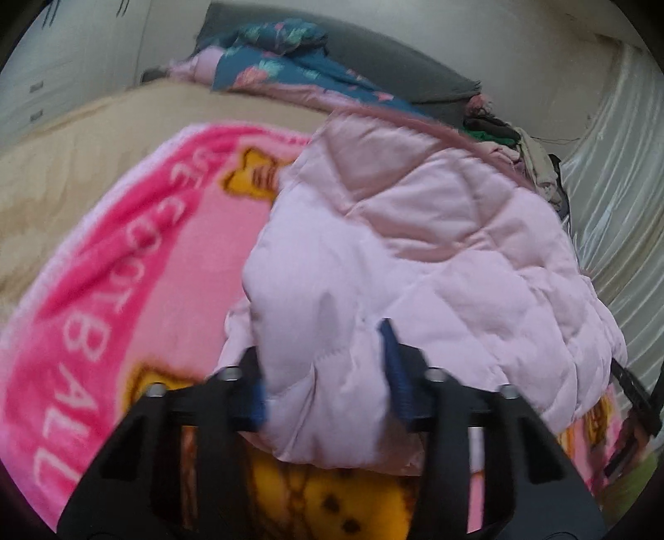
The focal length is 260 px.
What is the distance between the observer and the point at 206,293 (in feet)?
0.594

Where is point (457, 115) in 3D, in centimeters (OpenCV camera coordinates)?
(96.5, -114.8, 152.5)

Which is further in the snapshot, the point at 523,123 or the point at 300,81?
the point at 523,123

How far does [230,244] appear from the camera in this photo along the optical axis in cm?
22.8

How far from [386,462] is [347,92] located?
1.206 metres

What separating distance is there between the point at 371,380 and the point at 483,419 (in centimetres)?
4.5

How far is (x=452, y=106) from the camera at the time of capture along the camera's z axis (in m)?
1.485

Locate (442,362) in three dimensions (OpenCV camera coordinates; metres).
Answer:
(0.056, 0.049, 0.112)

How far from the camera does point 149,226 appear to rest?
0.195 metres

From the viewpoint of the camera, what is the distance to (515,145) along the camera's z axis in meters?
1.284

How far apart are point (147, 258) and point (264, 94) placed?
3.215 ft

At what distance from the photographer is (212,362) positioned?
0.146m

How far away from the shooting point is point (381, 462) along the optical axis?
82mm

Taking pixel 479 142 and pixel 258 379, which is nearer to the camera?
pixel 258 379

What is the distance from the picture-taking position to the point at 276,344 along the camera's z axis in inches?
3.54

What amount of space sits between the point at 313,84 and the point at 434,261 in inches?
40.76

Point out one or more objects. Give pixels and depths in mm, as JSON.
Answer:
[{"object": "pink cartoon blanket", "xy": [137, 266], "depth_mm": 168}, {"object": "pale pink quilted jacket", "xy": [436, 258], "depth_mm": 169}]

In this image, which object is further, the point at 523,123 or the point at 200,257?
the point at 523,123
